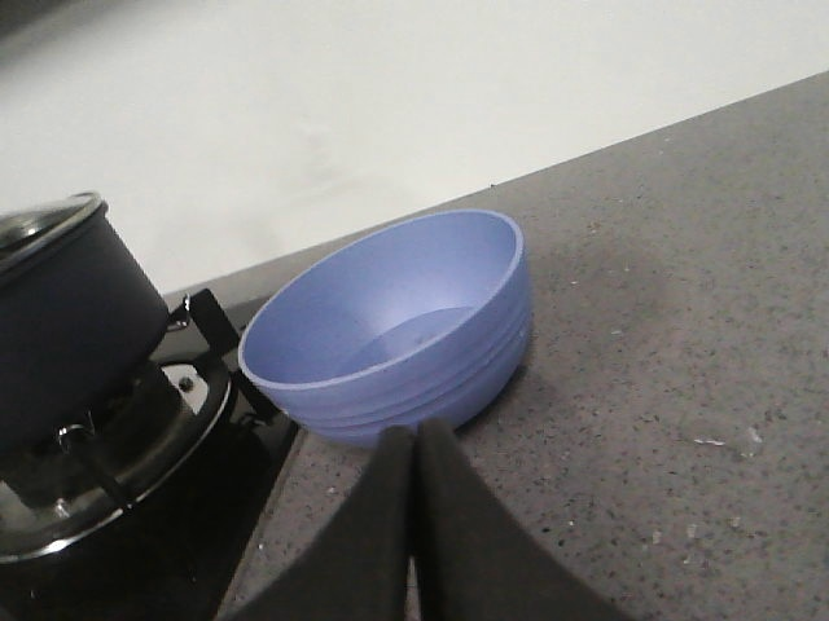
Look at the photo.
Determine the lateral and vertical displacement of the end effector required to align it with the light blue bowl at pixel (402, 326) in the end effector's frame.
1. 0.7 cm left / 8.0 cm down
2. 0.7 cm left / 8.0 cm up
1

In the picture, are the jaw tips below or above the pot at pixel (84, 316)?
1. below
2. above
1

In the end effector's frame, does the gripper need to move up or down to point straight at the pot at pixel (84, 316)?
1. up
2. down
2

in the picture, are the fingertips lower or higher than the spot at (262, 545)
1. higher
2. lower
1

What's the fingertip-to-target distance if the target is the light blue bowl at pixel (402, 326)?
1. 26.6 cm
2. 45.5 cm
1

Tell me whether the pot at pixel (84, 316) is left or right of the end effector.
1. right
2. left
2

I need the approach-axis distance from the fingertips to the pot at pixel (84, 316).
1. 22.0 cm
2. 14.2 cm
1

